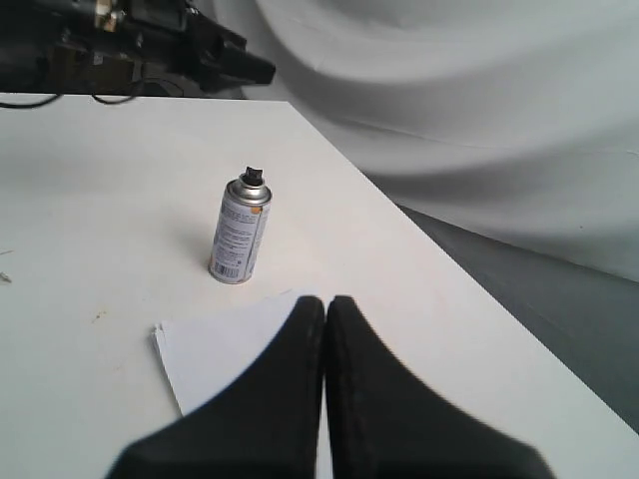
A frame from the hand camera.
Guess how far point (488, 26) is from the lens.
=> 98.1 centimeters
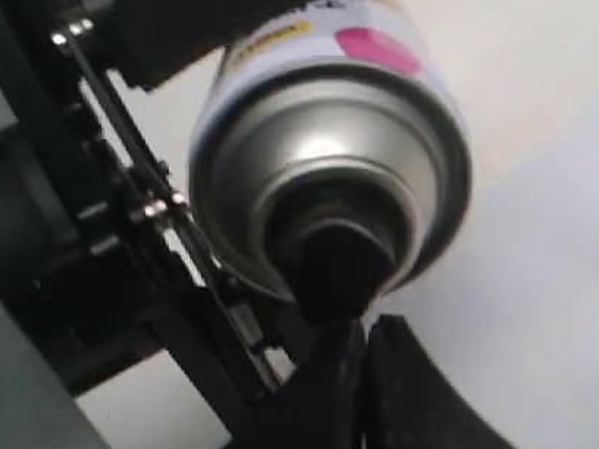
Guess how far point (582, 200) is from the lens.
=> 28.2 centimeters
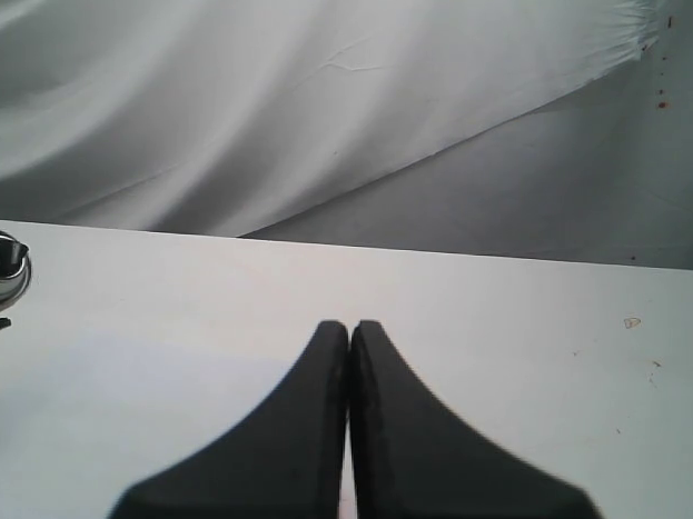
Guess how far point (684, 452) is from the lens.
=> 38.2 centimeters
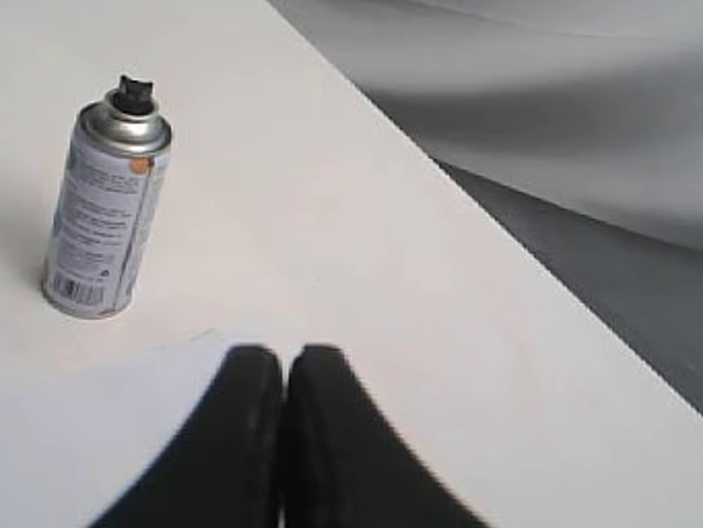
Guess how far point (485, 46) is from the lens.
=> 116.5 centimeters
